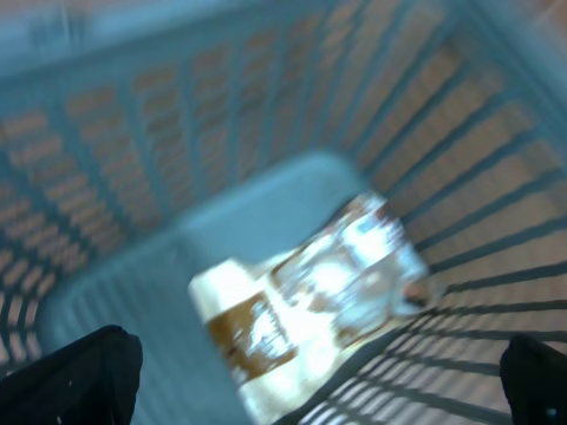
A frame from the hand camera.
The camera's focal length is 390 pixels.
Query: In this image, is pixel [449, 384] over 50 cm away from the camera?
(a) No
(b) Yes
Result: (a) No
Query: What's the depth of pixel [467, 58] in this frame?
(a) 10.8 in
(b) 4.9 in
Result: (a) 10.8 in
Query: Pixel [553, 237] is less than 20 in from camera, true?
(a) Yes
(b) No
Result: (a) Yes
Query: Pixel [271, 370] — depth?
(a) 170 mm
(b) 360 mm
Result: (b) 360 mm
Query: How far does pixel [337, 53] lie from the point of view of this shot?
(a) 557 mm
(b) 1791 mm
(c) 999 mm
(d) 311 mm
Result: (d) 311 mm
